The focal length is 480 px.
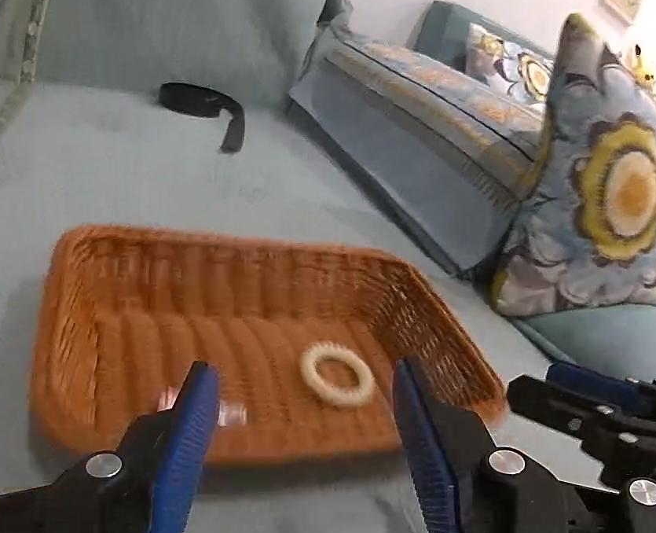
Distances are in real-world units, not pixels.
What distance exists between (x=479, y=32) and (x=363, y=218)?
92.3 cm

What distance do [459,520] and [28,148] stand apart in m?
0.67

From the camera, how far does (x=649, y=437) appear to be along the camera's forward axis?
0.470 feet

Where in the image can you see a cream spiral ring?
[336,373]

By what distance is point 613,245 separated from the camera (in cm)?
52.1

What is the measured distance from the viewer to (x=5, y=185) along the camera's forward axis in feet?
1.48

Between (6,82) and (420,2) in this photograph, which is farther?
(420,2)

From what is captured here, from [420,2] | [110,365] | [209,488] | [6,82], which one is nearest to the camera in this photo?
[209,488]

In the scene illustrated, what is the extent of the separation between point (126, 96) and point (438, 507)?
1.01 meters

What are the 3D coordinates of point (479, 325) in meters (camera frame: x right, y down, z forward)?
(0.176, 0.069, 0.540)

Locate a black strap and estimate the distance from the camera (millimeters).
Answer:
(203, 106), 941 millimeters

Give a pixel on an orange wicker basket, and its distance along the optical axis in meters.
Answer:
(120, 330), 0.315 meters

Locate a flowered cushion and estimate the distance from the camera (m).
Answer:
[615,189], 0.493 m

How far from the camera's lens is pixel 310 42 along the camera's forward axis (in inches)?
43.53

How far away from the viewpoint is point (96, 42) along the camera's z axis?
0.88m

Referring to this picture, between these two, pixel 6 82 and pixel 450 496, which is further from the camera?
pixel 6 82

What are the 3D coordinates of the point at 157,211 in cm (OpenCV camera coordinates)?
(-18.7, -6.0, 50.5)

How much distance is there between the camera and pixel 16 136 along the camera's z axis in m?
0.57

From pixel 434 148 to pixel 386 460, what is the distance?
543mm

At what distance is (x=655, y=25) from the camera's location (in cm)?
177.3

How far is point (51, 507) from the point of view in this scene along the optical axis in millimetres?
60
